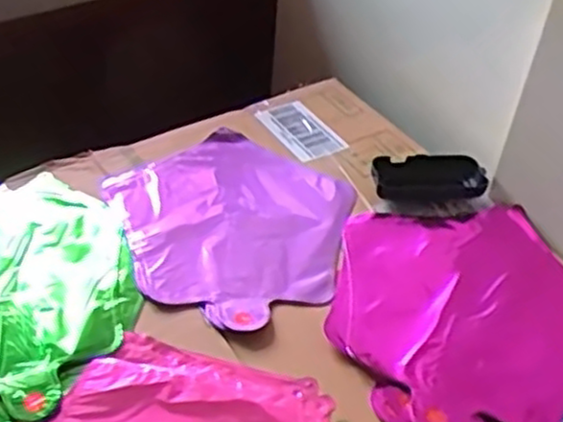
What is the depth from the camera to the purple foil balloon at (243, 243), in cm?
71.5
